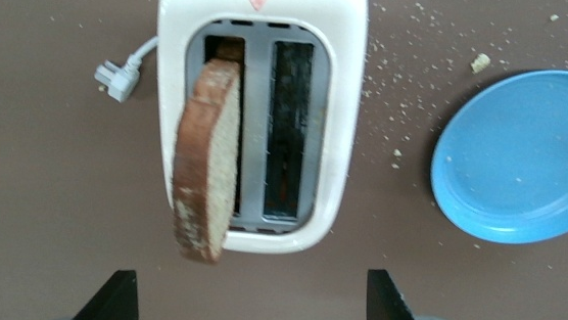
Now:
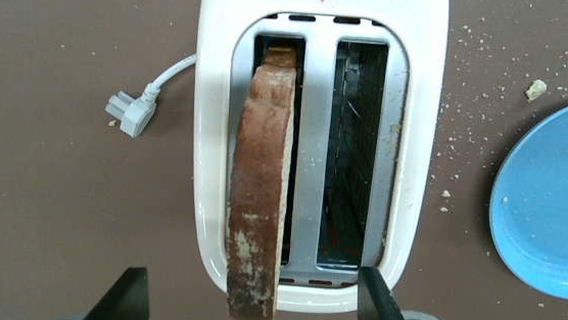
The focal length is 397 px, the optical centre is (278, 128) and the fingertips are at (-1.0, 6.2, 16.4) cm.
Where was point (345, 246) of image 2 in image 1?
[288, 202]
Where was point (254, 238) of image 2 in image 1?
[190, 206]
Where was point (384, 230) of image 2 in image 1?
[314, 192]
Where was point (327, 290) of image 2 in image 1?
[269, 236]
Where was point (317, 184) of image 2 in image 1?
[259, 155]
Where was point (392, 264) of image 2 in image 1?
[322, 219]
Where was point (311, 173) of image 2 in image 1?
[254, 146]
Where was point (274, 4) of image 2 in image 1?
[217, 12]
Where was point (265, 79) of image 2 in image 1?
[205, 79]
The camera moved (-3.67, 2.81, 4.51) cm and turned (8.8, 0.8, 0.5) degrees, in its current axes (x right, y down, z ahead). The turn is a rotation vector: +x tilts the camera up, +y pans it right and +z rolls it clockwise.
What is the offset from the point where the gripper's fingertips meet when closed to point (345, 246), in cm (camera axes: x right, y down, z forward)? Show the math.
Match in image 1: (288, 202)
Lens distortion: small
Corrected for the turn = (288, 202) rotated by (-8.8, -0.8, -0.5) degrees = (284, 267)
Shift in x = 284 - 345 = -61 px
Pixels from centre = 284 - 278 = 6 px
Depth = (focal length * move right - pixels from centre * move ahead) / shift = (397 * (-3.67) - 6 * 4.51) / (-61) = (-1456.99 - 27.06) / (-61) = -1484.05 / (-61) = 24.3 cm
Right of the camera = (x - centre x) * depth / focal length = (345 - 278) * 24.3 / 397 = 4.1 cm
Down from the camera = (y - centre y) * depth / focal length = (246 - 128) * 24.3 / 397 = 7.2 cm
Offset = (right, down, depth) - fingertips = (4.1, 7.2, 24.3) - (-1.0, 6.2, 16.4) = (5.1, 1.0, 7.9) cm
Would the fingertips close on that exact spot? no
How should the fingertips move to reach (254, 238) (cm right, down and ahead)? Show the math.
Match in image 1: (190, 206)
Lens distortion: small
Corrected for the turn = (190, 206) rotated by (-8.8, -0.8, -0.5) degrees = (181, 273)
Shift in x = 181 - 254 = -73 px
Pixels from centre = 181 - 278 = -97 px
Depth = (focal length * move right - pixels from centre * move ahead) / shift = (397 * (-3.67) - (-97) * 4.51) / (-73) = (-1456.99 - (-437.47)) / (-73) = -1019.52 / (-73) = 14.0 cm
Right of the camera = (x - centre x) * depth / focal length = (254 - 278) * 14.0 / 397 = -0.8 cm
Down from the camera = (y - centre y) * depth / focal length = (238 - 128) * 14.0 / 397 = 3.9 cm
Offset = (right, down, depth) - fingertips = (-0.8, 3.9, 14.0) - (-1.0, 6.2, 16.4) = (0.2, -2.3, -2.4) cm
Would the fingertips close on that exact spot? no
